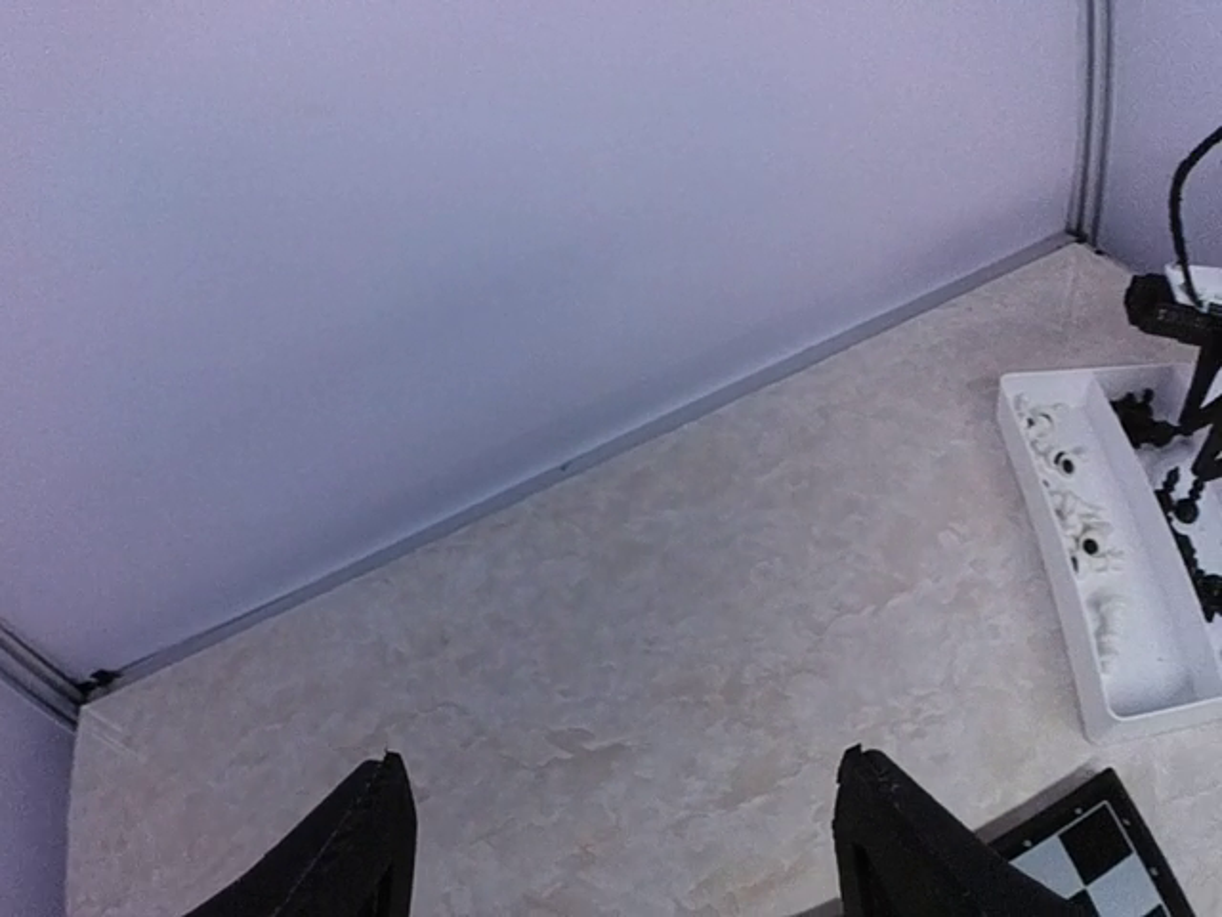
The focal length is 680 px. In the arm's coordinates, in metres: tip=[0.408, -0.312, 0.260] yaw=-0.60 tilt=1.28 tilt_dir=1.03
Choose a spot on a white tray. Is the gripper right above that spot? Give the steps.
White tray: at (1142, 644)
Going straight down, the gripper lands: below the picture
Gap right in the picture ≈ 0.262 m
Gap up in the picture ≈ 0.106 m
Picture right, in the arm's axes = (cos(yaw), sin(yaw)) = (cos(-0.60), sin(-0.60)) = (0.825, -0.565)
Picture up, in the arm's axes = (-sin(yaw), cos(yaw)) = (0.565, 0.825)
Move = gap right × picture right + gap up × picture up = 0.262 × (0.825, -0.565) + 0.106 × (0.565, 0.825) = (0.276, -0.061) m
Goal = tip + move = (0.408, -0.312) + (0.276, -0.061) = (0.684, -0.373) m
Distance to move = √(0.276² + (-0.061)²) = 0.283 m
Lined up (within 0.02 m)? 0.283 ≥ 0.02, so no
